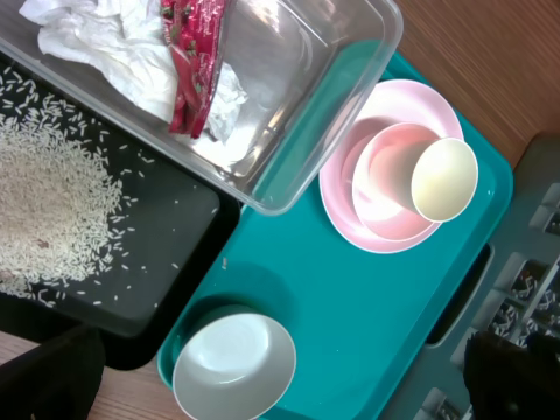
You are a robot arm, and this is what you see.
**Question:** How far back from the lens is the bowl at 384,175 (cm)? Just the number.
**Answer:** 36.8

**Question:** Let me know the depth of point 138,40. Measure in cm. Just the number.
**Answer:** 28.9

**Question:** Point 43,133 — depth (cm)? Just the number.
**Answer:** 30.9

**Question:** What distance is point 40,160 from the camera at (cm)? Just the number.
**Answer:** 31.1

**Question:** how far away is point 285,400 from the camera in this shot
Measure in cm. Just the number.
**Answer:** 44.5

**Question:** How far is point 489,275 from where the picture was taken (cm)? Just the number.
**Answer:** 46.4

